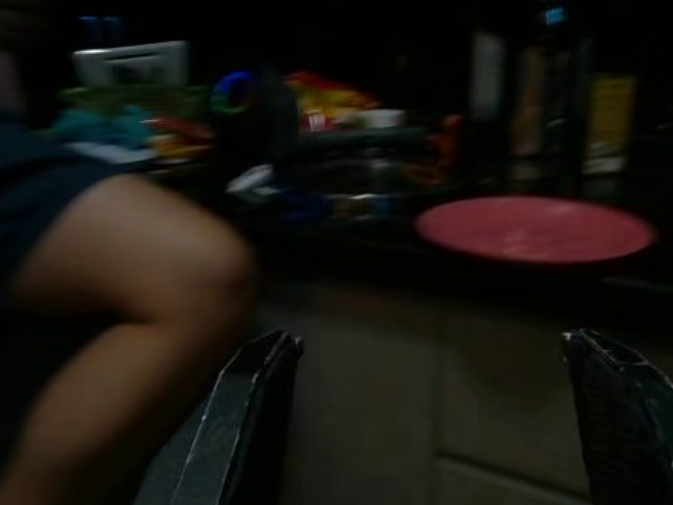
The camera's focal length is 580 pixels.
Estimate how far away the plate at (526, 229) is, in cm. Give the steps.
Real span: about 21.5 cm
Edge pixels: (416, 223), (654, 237)
Span in pixels = sqrt((654 - 416)^2 + (237 - 223)^2) = 238 px
Distance = focal length * real span / span in pixels = 580 * 21.5 / 238 = 52.4 cm
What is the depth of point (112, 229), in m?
0.52
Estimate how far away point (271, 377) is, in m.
0.09
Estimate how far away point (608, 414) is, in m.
0.09
